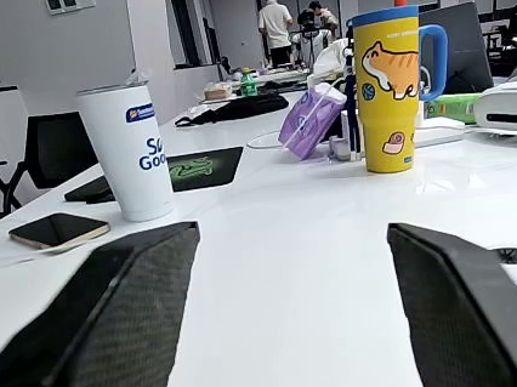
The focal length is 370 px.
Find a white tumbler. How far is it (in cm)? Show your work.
Pixel: (117, 112)
Opposite edges: (109, 86), (152, 218)
Apparent size = sqrt((152 - 109)^2 + (218 - 86)^2) = 139 px
Actual size: about 16.4 cm
Depth = focal length * actual size / apparent size = 370 * 16.4 / 139 = 43.7 cm
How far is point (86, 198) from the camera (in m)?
0.590
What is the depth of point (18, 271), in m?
0.387
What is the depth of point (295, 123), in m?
0.630
